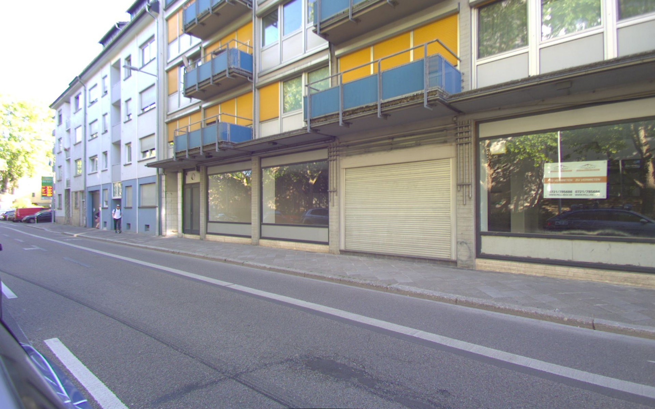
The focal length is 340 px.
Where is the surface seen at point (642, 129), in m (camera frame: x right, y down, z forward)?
(6.45, -1.45, 6.85)

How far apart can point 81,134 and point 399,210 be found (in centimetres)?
3188

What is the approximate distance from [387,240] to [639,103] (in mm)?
5779

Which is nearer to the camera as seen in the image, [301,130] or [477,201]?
[477,201]

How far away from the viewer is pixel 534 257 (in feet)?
23.2

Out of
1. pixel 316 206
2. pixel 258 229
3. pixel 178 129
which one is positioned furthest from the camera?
pixel 316 206

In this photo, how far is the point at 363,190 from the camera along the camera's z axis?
32.5 feet

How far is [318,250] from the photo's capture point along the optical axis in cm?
1105

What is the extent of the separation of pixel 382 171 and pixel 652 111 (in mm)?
5449

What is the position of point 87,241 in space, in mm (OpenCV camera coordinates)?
(-13276, 2076, 19227)

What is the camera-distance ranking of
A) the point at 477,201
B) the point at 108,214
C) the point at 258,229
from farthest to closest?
the point at 108,214 → the point at 258,229 → the point at 477,201

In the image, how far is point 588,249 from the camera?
6497 millimetres

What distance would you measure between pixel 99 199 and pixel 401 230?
27.3 meters

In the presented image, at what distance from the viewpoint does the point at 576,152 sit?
12.0 metres

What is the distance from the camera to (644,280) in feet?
19.5

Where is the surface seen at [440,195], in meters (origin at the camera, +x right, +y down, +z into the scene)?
(2.92, -0.19, 8.41)

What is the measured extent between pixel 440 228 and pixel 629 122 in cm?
405

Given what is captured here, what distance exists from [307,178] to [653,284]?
16619 mm

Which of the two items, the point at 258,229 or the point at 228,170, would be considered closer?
the point at 258,229

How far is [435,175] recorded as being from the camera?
334 inches

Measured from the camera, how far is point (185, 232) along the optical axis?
17.0 m

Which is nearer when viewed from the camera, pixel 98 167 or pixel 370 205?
pixel 370 205

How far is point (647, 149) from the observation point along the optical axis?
30.2 ft
